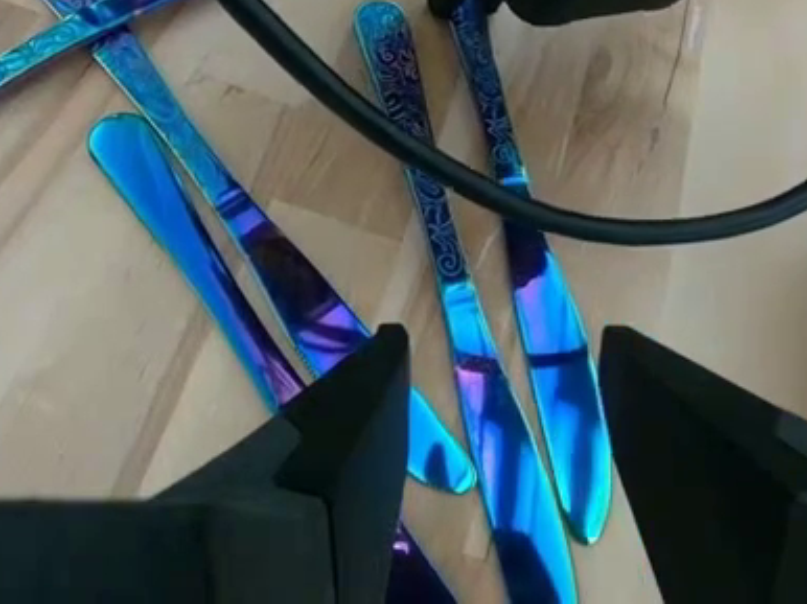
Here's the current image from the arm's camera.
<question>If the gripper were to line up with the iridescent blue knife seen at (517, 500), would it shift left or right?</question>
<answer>right</answer>
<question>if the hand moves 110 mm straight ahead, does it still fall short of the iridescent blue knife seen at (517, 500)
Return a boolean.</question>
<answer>false</answer>
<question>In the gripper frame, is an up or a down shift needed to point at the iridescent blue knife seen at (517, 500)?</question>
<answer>down</answer>
